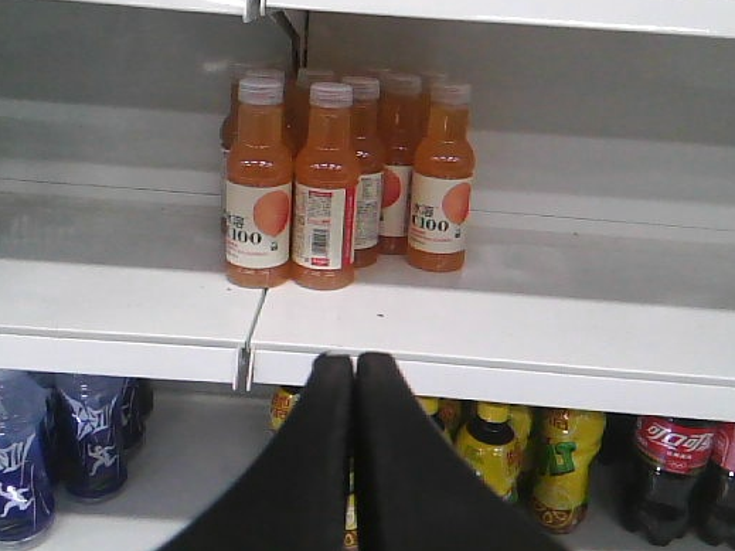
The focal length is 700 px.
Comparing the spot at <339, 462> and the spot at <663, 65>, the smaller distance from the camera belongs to the spot at <339, 462>.
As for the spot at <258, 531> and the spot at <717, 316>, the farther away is the spot at <717, 316>.
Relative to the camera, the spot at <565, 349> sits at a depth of 62 centimeters.
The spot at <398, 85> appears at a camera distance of 73 centimeters.
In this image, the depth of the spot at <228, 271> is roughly 68 centimeters.
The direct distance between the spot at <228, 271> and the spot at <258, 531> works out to 63 centimeters.
